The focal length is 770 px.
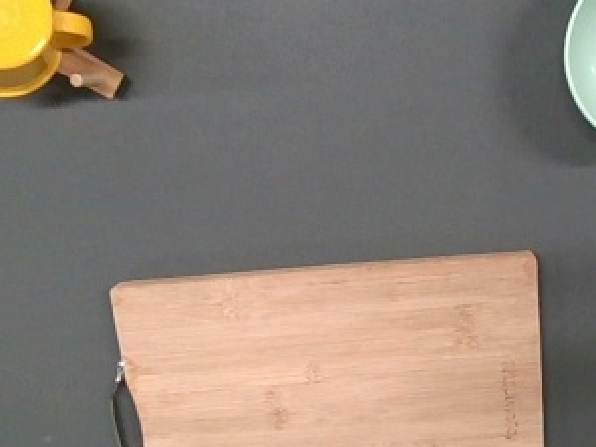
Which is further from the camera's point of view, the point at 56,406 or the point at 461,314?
the point at 56,406

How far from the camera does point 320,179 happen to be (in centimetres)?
58.9

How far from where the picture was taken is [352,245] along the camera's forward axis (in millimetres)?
595

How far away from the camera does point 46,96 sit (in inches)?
23.83

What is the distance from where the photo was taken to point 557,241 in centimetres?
57.2

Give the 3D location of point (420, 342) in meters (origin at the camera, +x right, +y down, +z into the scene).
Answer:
(0.095, 0.093, 0.590)

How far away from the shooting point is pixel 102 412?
0.649 m

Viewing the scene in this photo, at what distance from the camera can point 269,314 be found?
1.975 ft

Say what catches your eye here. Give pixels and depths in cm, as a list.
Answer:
- wooden cutting board [330,402]: 61.0 cm

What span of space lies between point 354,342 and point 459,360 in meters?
0.084

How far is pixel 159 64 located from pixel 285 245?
16.1cm

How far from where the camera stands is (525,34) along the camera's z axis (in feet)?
1.797

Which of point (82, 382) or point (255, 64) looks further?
point (82, 382)

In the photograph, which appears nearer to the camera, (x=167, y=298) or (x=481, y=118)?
(x=481, y=118)

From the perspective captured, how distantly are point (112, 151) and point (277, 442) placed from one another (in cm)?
26.0

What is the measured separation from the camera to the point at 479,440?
1.965 ft

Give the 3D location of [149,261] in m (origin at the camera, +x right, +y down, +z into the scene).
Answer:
(-0.113, 0.030, 0.619)

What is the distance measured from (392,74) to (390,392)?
0.245 m
